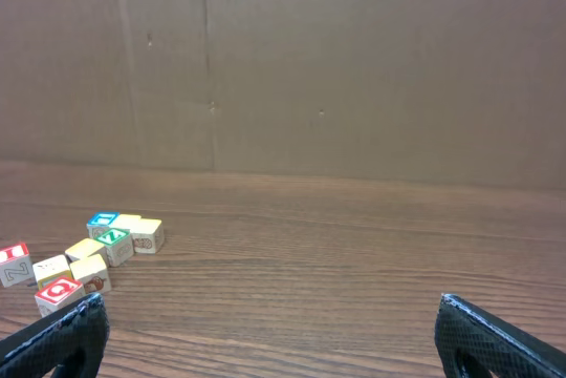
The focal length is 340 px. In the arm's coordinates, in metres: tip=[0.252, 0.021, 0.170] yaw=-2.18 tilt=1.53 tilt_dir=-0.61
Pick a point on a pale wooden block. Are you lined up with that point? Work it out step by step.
Pale wooden block: at (13, 263)
Going straight down, the gripper lands: below the picture
Error right in the picture ~ -0.272 m
Error up in the picture ~ 0.211 m
Picture right, in the arm's axes = (cos(yaw), sin(yaw)) = (cos(-2.18), sin(-2.18)) = (-0.572, -0.820)
Picture up, in the arm's axes = (-sin(yaw), cos(yaw)) = (0.820, -0.572)
Move = error right * picture right + error up * picture up = -0.272 * (-0.572, -0.820) + 0.211 * (0.820, -0.572) = (0.329, 0.102) m
Target = tip + move = (0.252, 0.021) + (0.329, 0.102) = (0.581, 0.123) m
Length of the move = sqrt(0.329**2 + 0.102**2) = 0.344 m
Lined up (within 0.02 m)? 0.344 >= 0.02, so no
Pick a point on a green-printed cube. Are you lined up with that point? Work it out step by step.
Green-printed cube: at (117, 240)
Going straight down, the gripper lands: below the picture
Error right in the picture ~ -0.176 m
Error up in the picture ~ 0.252 m
Picture right, in the arm's axes = (cos(yaw), sin(yaw)) = (cos(-2.18), sin(-2.18)) = (-0.572, -0.820)
Picture up, in the arm's axes = (-sin(yaw), cos(yaw)) = (0.820, -0.572)
Move = error right * picture right + error up * picture up = -0.176 * (-0.572, -0.820) + 0.252 * (0.820, -0.572) = (0.307, 0.000) m
Target = tip + move = (0.252, 0.021) + (0.307, 0.000) = (0.559, 0.021) m
Length of the move = sqrt(0.307**2 + 0.000**2) = 0.307 m
Lined up (within 0.02 m)? 0.307 >= 0.02, so no
